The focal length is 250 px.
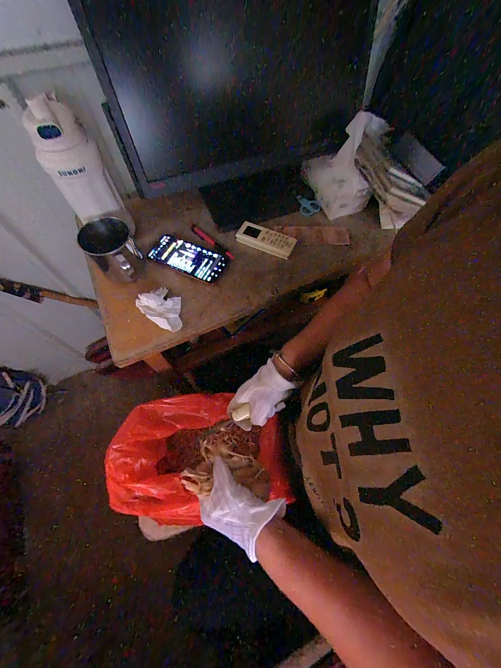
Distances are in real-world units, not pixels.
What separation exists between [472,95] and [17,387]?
1.43 m

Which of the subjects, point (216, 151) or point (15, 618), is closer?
point (216, 151)

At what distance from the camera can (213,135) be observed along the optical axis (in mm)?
392

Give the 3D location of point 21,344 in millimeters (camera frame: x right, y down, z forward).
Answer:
(-784, 35, 845)

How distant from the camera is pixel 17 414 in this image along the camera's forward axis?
2.889 ft

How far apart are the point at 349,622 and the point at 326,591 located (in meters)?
0.03

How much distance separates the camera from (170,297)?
45.7cm

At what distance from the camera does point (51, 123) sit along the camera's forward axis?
327mm

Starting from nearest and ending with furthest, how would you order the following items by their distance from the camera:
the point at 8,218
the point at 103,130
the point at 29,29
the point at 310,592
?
the point at 310,592 < the point at 29,29 < the point at 103,130 < the point at 8,218

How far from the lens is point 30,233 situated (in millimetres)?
611

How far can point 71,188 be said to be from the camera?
40.2cm

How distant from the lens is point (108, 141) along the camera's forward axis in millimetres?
530

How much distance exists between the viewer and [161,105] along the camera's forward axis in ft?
1.12

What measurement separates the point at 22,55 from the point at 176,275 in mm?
408

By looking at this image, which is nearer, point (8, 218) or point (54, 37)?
point (54, 37)

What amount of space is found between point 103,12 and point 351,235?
47.1cm

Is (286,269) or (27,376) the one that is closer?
(286,269)

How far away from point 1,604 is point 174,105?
3.872 ft

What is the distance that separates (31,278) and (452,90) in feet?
3.40

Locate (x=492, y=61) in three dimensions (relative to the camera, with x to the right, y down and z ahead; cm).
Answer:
(39.3, -44.3, 40.2)

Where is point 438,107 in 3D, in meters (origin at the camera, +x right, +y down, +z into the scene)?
(0.348, -0.418, 0.457)

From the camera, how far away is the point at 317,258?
1.676ft

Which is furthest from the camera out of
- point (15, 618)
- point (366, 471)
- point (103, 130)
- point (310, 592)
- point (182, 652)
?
point (15, 618)
